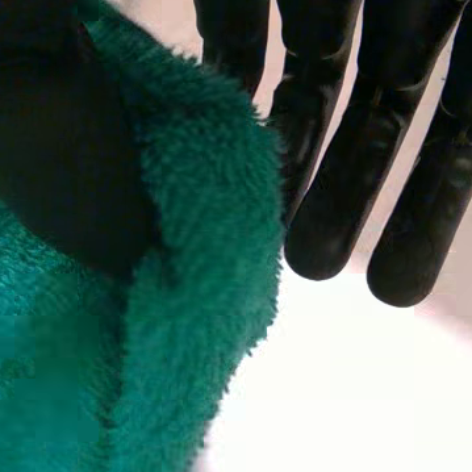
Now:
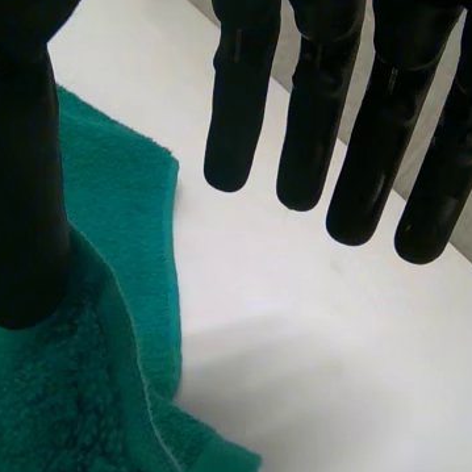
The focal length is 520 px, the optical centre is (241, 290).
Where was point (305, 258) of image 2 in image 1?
[305, 366]
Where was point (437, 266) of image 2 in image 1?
[449, 337]
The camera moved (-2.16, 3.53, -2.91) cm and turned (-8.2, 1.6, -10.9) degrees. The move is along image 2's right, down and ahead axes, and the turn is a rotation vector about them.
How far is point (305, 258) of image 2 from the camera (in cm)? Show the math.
In image 1: (305, 366)
Lens distortion: small
With the camera's turn undone = (305, 366) rotated by (8.2, -1.6, 10.9) degrees = (281, 301)
Parallax in y = 301 - 258 = 43 px
Pixels from centre = 301 - 290 = 11 px
Depth = (focal length · move down - pixels from centre · move ahead) / parallax = (520 · 3.53 - 11 · (-2.91)) / 43 = (1835.6 - (-32.01)) / 43 = 1867.61 / 43 = 43.4 cm
